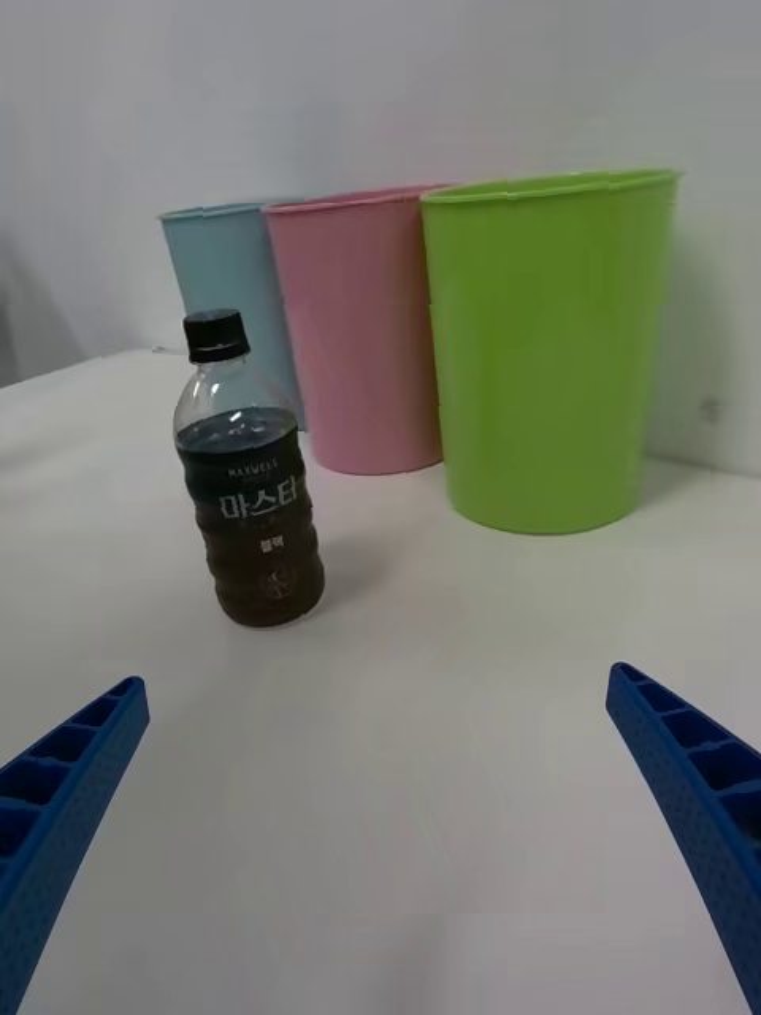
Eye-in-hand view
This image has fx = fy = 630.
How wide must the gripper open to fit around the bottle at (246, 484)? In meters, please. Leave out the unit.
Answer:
0.063
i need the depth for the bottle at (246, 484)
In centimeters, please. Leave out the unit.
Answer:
32.7
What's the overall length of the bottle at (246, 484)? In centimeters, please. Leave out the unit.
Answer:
17.9
